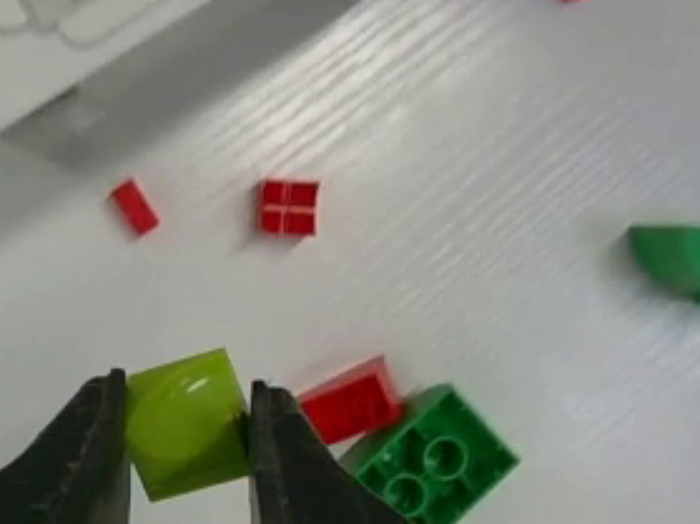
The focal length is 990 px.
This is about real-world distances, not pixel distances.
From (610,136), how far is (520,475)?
110mm

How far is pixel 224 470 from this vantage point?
0.485ft

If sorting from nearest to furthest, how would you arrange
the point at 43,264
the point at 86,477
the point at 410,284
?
the point at 86,477, the point at 43,264, the point at 410,284

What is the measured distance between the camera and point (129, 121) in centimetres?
29.2

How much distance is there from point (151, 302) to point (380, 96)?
0.094 metres

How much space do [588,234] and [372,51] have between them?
0.291ft

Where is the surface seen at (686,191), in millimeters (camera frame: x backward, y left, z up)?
(-325, -105, 22)

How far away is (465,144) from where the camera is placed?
311 mm

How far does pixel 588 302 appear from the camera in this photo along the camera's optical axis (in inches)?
12.59

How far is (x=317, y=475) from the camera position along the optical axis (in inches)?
4.05

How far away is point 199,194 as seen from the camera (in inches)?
11.66

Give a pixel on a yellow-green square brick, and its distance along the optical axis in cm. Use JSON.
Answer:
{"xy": [184, 422], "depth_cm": 14.4}

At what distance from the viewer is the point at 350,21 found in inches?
11.95

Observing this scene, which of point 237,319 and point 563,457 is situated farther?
point 563,457

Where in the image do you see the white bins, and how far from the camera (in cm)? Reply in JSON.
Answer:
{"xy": [1, 33], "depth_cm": 16.3}

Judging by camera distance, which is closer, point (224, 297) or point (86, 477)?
point (86, 477)

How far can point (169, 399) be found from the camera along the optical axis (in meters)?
0.144

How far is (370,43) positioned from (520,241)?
0.077 m

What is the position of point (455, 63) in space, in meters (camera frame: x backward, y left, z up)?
(-0.310, -0.031, 0.061)
